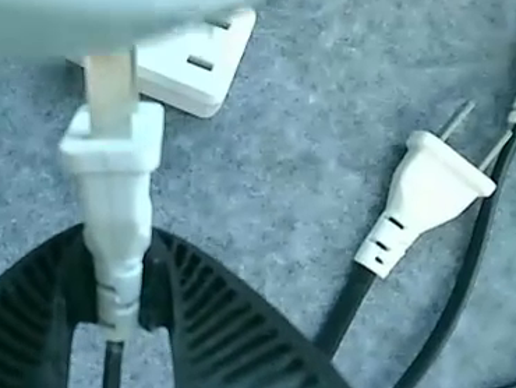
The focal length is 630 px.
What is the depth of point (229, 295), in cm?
10.4
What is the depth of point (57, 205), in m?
0.17
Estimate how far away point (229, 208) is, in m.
0.17
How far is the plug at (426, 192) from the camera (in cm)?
16.0
